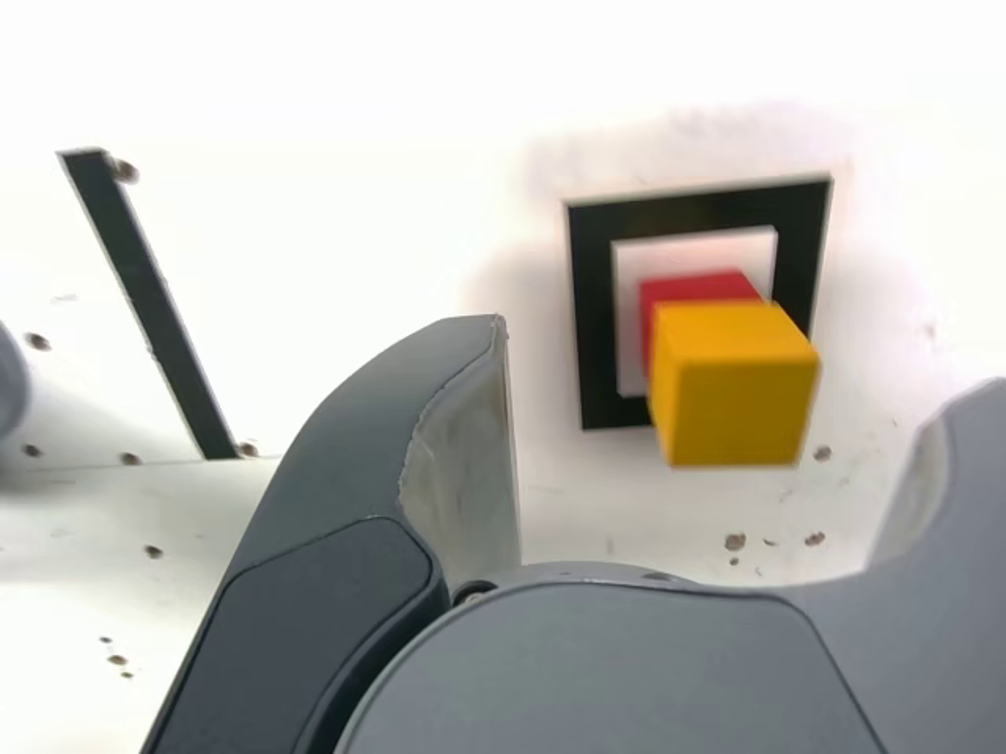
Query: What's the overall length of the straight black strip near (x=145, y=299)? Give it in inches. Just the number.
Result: 5.8
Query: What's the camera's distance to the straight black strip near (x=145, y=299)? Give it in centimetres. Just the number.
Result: 26.3
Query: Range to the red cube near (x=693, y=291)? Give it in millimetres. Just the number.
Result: 235
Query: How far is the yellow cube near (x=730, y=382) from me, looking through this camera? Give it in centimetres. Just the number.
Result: 18.2
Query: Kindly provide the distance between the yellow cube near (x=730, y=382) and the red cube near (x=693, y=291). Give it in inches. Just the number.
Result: 2.5
